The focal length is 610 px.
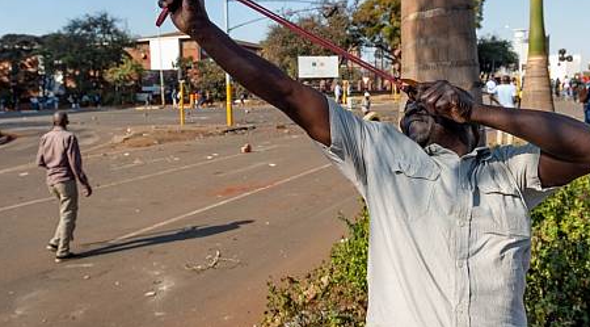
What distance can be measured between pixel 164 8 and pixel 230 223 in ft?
20.7

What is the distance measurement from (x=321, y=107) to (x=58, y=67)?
2361 inches

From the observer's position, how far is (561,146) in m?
1.70

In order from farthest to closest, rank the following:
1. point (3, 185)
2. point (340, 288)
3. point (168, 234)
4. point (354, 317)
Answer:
point (3, 185)
point (168, 234)
point (340, 288)
point (354, 317)

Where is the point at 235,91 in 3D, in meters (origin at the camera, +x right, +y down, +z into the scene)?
(-4.78, -5.82, 49.52)

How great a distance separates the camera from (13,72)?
54.5 metres

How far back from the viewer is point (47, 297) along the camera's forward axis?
5577 mm

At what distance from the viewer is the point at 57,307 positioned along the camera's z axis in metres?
5.32

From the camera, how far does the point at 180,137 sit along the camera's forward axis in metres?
20.1

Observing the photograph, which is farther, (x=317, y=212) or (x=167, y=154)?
(x=167, y=154)

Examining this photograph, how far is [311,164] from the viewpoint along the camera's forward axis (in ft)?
42.9

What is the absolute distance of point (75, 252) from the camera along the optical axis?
6916 mm

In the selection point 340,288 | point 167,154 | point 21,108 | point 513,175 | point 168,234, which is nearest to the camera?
point 513,175

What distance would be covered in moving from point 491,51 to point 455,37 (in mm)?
54077

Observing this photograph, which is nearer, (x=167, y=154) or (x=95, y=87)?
(x=167, y=154)

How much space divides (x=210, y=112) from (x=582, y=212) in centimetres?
3411

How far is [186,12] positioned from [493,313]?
1.22m

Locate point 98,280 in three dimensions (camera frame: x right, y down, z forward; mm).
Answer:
(-1870, 1117, 5985)

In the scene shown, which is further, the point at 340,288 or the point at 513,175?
the point at 340,288

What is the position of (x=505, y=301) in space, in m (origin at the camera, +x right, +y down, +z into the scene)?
(0.60, 0.39, 1.71)

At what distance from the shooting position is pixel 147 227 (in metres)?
7.96

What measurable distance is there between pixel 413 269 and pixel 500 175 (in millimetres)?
386

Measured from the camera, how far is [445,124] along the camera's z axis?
6.17 feet
